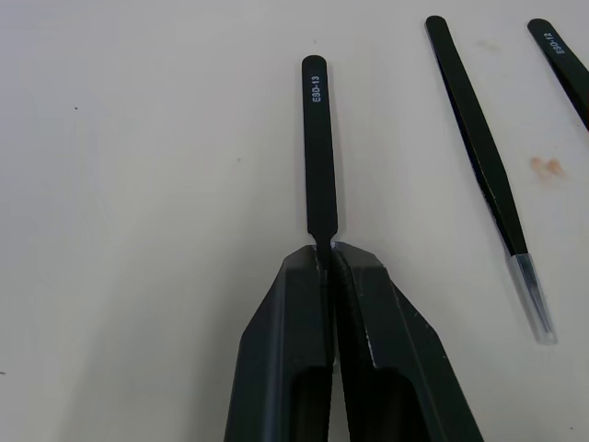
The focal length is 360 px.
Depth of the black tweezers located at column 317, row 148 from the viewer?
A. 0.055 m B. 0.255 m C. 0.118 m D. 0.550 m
C
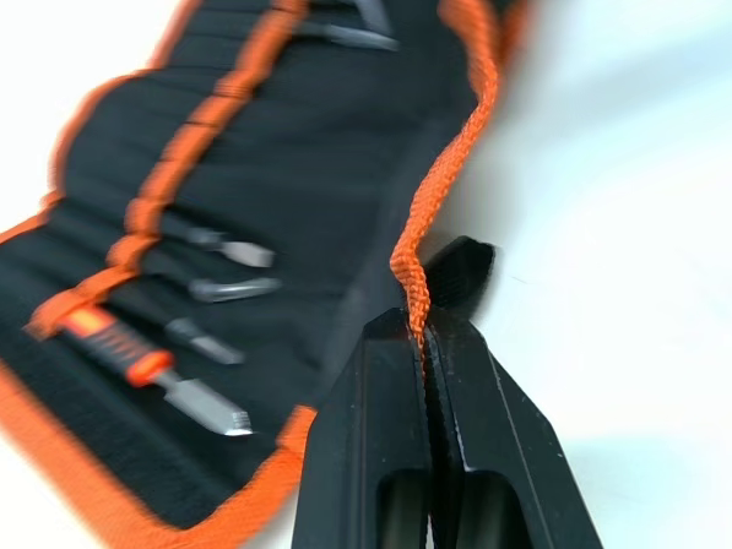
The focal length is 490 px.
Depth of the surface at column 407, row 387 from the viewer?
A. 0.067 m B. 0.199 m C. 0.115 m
A
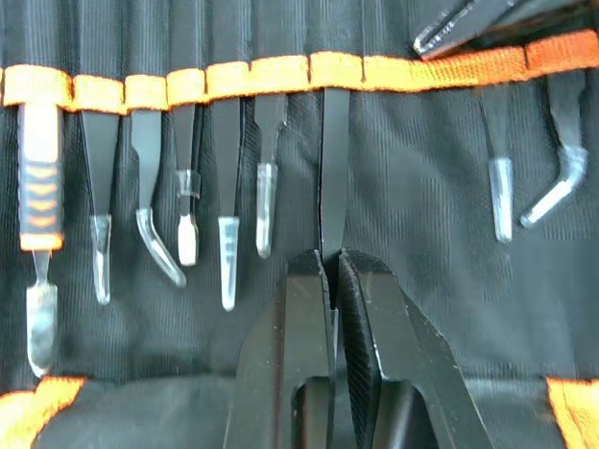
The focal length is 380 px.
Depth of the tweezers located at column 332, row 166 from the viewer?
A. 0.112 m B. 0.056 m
A
